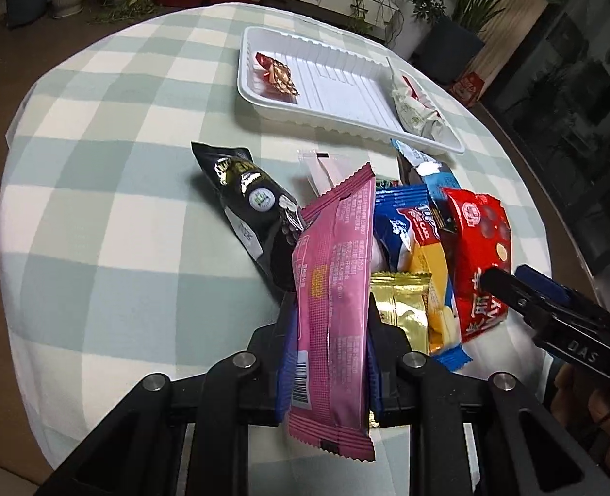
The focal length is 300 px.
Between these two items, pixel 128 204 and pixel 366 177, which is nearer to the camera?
pixel 366 177

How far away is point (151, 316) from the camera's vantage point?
15.8cm

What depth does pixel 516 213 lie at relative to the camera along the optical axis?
35.8 centimetres

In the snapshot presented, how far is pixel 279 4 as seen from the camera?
1.642 m

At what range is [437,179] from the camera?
239 millimetres

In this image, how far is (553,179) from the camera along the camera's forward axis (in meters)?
1.987

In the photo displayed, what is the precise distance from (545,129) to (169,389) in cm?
324.9

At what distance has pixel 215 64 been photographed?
31.5cm

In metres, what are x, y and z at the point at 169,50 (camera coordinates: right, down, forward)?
(-0.186, -0.254, 0.304)

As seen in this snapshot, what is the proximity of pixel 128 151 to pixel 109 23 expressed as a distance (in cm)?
202.3

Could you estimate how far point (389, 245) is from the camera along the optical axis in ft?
0.608

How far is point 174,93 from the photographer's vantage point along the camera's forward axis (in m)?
0.262

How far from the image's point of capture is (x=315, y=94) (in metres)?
0.342

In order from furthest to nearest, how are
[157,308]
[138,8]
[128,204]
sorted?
[138,8] → [128,204] → [157,308]

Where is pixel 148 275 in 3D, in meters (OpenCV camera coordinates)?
(-0.098, 0.018, 0.169)

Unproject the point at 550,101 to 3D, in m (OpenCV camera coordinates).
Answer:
(2.363, -1.392, 1.912)

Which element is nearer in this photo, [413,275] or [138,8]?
[413,275]

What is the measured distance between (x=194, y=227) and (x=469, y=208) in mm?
206

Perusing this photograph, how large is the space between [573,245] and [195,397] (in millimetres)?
2749

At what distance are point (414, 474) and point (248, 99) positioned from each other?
0.899 ft

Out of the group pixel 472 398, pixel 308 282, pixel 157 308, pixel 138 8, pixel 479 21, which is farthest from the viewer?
pixel 479 21

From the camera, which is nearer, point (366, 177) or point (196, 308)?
point (366, 177)

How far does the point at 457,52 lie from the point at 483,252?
2559 millimetres
